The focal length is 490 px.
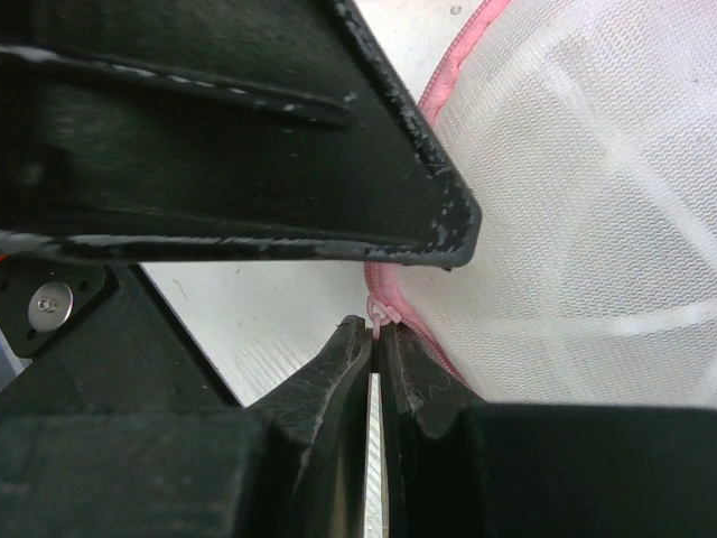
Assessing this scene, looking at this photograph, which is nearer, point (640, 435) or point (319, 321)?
point (640, 435)

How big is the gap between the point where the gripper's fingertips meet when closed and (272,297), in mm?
126

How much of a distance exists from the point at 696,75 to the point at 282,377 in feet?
0.846

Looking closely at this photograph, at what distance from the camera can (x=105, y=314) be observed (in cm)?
28.7

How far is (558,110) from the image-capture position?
0.785 ft

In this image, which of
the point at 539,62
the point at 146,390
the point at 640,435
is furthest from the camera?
the point at 146,390

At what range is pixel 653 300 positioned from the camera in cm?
24.6

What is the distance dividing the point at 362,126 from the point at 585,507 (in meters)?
0.067

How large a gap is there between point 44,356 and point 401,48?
27.6cm

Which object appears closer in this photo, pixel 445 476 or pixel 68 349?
pixel 445 476

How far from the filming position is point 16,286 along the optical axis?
0.995 ft

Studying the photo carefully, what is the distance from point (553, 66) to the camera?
0.762 feet

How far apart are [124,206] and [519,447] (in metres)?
0.063

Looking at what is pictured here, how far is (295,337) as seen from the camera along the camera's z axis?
255mm

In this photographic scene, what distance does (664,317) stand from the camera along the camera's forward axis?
246 millimetres

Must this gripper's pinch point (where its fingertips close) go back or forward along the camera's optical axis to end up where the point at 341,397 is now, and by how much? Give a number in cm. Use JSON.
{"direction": "back", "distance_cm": 6.3}

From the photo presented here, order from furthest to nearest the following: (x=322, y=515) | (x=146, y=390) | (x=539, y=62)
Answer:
(x=146, y=390), (x=539, y=62), (x=322, y=515)

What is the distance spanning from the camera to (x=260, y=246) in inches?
3.10

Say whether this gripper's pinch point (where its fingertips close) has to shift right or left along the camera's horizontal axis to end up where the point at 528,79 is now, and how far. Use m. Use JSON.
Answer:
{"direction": "right", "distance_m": 0.079}

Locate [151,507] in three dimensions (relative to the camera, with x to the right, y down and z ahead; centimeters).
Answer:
(-1.3, 1.5, 3.1)

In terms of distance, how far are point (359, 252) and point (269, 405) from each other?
30 millimetres

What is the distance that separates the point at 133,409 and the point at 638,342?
0.271m

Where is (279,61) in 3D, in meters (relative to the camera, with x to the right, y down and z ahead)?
(-0.012, -0.032, 0.075)

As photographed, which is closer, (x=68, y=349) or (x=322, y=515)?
(x=322, y=515)

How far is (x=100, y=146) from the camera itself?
70 mm

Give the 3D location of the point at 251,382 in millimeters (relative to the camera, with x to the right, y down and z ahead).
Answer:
(-55, 59, 254)

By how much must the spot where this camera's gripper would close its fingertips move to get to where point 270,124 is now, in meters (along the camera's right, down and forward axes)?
(-0.019, -0.041, -0.071)
